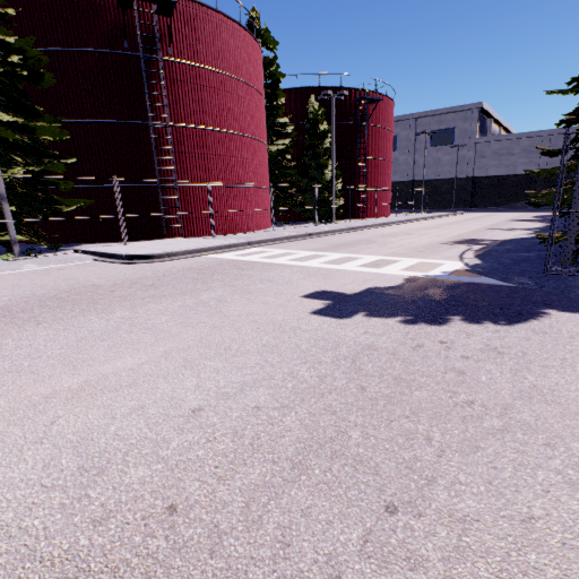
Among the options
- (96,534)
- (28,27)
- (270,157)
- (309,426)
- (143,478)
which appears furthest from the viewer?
(270,157)

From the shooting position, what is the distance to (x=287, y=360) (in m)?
4.61

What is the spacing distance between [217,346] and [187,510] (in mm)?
2913

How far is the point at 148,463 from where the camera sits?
284 centimetres

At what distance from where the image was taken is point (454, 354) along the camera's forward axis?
4528 millimetres

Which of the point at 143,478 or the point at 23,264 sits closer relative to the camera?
the point at 143,478

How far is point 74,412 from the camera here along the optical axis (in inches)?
144

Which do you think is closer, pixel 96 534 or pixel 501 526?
pixel 501 526

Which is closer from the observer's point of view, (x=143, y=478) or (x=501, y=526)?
(x=501, y=526)

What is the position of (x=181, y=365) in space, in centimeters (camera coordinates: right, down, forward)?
(-135, 97, 460)

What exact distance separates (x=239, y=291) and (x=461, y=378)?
5614mm

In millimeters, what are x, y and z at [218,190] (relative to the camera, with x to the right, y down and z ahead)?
(-4246, -5961, 22639)

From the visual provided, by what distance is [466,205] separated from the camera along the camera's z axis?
5955 cm

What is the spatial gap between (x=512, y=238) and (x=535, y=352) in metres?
14.9

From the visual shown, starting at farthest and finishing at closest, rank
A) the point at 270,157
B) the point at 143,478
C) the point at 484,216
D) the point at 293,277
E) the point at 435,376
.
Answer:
the point at 484,216 → the point at 270,157 → the point at 293,277 → the point at 435,376 → the point at 143,478

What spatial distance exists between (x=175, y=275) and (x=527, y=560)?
10222 millimetres

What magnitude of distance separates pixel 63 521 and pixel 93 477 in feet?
1.28

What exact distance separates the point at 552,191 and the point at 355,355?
823cm

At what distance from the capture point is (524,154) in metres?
53.7

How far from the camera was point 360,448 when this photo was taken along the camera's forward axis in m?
2.86

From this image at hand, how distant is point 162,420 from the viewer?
3425 millimetres

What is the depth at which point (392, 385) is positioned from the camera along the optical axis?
12.6ft

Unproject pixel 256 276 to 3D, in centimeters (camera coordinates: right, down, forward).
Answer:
(-91, -34, 1017)
